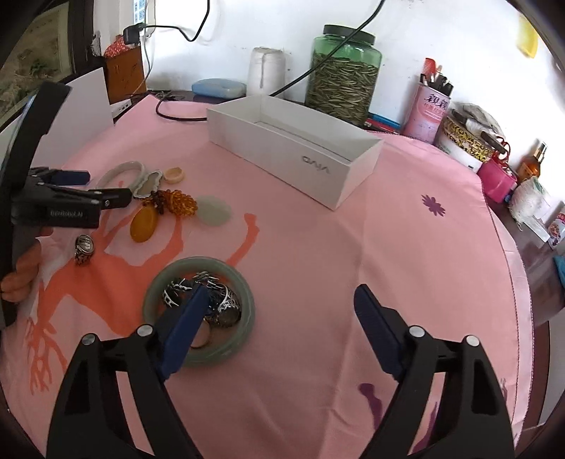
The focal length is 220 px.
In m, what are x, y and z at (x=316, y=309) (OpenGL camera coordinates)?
(0.023, -0.049, -0.129)

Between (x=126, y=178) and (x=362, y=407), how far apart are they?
297 millimetres

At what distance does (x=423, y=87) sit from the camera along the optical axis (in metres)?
0.231

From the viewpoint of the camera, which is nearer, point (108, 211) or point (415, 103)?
point (108, 211)

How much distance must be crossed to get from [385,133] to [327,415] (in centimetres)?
36.3

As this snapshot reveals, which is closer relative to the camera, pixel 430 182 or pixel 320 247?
pixel 320 247

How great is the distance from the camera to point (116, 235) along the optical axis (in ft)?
0.491

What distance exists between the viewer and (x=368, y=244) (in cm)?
16.4

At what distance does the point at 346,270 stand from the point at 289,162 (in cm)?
10.4

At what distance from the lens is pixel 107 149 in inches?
9.59

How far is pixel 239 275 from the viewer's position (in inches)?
5.26

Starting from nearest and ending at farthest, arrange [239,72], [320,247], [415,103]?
[320,247] → [415,103] → [239,72]

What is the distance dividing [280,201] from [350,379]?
0.148 meters

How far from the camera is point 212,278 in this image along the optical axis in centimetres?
12.8

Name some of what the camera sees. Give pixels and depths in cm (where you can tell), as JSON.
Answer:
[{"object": "green bangle", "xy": [243, 293]}, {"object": "white box", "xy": [282, 148], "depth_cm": 18.3}, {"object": "pink canister", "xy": [429, 111], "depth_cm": 24.9}]

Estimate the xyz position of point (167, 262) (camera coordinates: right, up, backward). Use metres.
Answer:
(-0.082, -0.023, -0.141)

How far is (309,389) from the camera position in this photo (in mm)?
96

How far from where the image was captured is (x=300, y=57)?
0.321 metres
